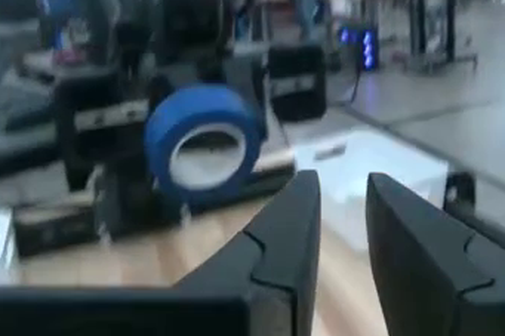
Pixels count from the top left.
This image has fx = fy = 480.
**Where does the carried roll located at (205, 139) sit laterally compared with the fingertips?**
6.1 centimetres to the left.

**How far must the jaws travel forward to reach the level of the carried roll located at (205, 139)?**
14.1 centimetres.

